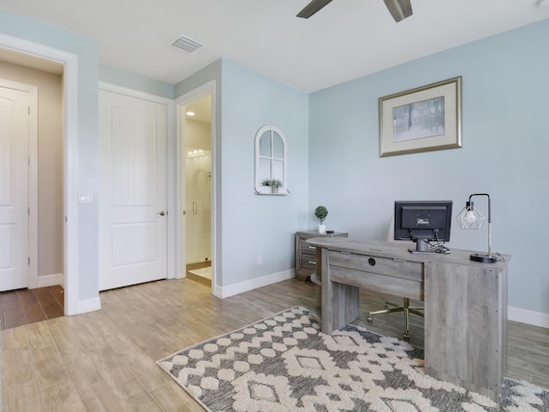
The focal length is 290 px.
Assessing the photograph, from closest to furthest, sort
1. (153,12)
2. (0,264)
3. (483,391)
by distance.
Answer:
(483,391) < (153,12) < (0,264)

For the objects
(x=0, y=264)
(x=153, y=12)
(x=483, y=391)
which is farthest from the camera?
(x=0, y=264)

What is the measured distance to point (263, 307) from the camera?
302 cm

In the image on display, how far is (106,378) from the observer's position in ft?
5.89

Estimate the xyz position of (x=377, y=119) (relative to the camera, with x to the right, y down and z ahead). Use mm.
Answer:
(1291, -1088, 3690)

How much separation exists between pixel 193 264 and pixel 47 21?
3.66 m

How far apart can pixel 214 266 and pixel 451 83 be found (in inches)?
128

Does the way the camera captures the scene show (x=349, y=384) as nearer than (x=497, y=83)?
Yes

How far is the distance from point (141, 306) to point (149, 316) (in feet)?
1.10

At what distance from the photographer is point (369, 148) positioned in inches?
149

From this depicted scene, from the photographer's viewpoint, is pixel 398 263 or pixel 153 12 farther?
pixel 153 12

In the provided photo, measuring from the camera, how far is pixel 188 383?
5.69ft

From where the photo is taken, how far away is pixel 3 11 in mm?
2430

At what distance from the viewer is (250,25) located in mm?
2718

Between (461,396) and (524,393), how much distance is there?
38 cm

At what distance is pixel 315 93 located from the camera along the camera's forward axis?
440cm

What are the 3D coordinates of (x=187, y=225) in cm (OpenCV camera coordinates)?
(-152, 34, 510)

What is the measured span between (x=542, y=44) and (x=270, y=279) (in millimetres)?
3639

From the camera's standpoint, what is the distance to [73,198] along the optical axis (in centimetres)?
276

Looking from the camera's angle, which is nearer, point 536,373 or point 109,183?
point 536,373

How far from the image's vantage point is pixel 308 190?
4493 mm

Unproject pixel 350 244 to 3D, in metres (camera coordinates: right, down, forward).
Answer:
(0.61, 0.31, 2.36)

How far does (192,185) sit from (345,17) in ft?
11.8
